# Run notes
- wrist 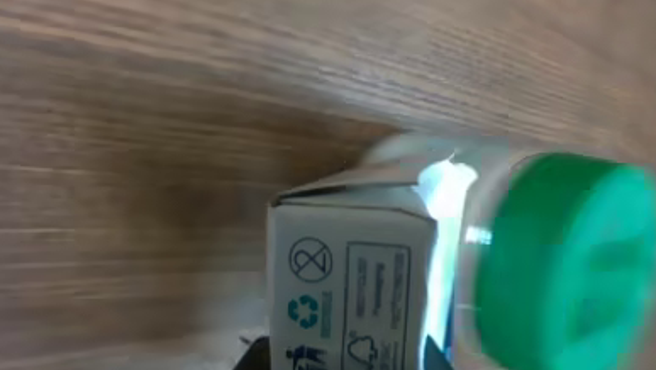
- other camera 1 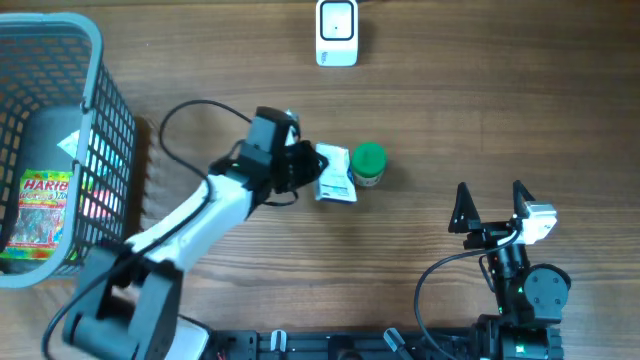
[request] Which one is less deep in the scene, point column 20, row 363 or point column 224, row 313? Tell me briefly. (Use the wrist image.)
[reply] Point column 20, row 363 is closer.
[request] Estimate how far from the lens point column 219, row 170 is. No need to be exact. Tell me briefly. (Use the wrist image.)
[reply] About 7 in.
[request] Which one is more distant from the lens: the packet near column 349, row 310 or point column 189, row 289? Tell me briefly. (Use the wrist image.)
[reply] point column 189, row 289
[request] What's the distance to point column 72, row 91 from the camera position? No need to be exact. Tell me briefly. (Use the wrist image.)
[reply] Roughly 6 in.
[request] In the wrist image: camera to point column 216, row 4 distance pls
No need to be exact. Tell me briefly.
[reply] I'd say 6 in.
